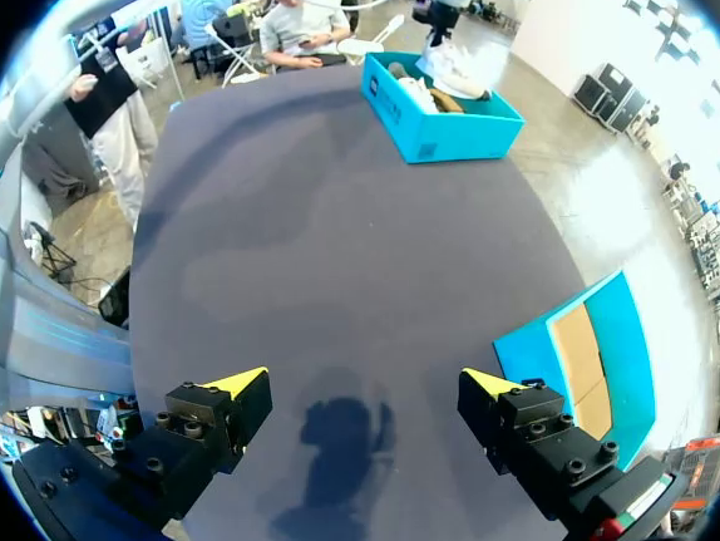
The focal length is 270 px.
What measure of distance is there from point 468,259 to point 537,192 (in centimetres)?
183.1

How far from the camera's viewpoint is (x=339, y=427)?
1.106 feet

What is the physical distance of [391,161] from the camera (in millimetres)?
550

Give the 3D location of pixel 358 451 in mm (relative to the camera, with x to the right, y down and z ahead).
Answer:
(-4, 266, 323)

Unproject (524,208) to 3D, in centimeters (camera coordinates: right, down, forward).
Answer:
(39.7, -15.1, 53.6)

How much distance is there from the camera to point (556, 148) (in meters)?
2.064

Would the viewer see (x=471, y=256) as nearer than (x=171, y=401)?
No

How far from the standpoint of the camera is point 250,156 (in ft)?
1.751

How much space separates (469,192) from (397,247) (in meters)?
0.234

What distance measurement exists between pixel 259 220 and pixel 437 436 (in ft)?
1.587

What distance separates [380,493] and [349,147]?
0.678 meters

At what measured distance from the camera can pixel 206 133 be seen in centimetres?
57.0

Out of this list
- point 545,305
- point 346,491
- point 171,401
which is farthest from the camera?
point 545,305

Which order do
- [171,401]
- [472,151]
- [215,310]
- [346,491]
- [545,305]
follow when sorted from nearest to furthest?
[171,401] < [346,491] < [215,310] < [545,305] < [472,151]

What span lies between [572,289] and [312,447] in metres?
0.616

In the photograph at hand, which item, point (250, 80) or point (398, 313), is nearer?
point (398, 313)

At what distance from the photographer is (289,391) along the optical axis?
13.92 inches

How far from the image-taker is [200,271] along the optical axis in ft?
1.363

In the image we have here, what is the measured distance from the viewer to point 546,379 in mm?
278

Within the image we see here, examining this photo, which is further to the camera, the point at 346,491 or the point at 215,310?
the point at 215,310

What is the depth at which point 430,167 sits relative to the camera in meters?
0.554

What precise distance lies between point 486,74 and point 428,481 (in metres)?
0.851

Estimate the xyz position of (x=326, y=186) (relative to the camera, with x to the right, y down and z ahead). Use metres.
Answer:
(-0.067, -0.168, 0.506)
